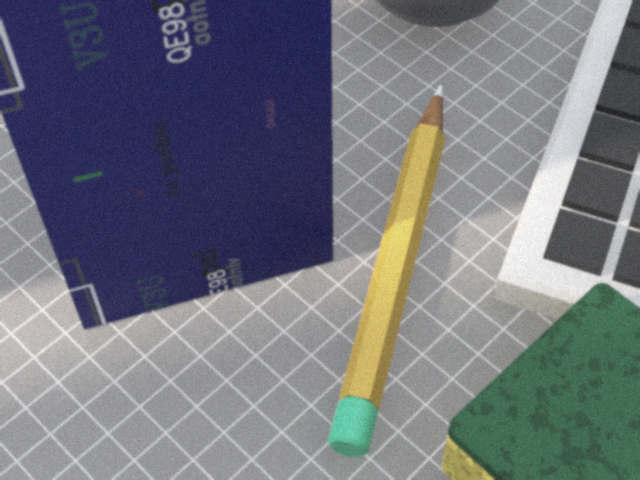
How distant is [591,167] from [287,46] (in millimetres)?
113

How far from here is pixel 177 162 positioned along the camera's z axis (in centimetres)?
25.6

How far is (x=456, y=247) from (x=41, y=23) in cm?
14.6

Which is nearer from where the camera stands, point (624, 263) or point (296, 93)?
point (296, 93)

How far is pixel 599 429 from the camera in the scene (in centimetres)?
25.2

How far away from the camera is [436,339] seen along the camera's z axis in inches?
11.69

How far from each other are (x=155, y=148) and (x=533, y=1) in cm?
17.5

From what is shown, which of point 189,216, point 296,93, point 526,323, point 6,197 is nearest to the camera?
point 296,93

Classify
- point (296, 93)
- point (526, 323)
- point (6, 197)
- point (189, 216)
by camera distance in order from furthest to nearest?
point (6, 197)
point (526, 323)
point (189, 216)
point (296, 93)

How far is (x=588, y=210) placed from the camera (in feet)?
0.989

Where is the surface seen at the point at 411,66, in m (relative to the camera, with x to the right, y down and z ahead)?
(0.030, -0.057, 0.355)

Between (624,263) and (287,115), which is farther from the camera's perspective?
(624,263)

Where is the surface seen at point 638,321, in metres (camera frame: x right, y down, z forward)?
(0.078, 0.020, 0.268)

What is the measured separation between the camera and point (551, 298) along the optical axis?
29.1cm

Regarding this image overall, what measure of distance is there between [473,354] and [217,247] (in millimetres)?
75

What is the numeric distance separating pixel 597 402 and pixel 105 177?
126 millimetres

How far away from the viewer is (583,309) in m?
0.271

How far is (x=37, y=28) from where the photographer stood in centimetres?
21.1

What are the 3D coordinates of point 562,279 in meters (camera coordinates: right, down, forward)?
(0.065, 0.011, 0.291)

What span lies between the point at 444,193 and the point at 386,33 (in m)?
0.069

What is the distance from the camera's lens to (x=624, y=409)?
255 mm

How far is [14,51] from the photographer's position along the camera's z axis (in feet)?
0.702

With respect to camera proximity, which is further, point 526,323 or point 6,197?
point 6,197
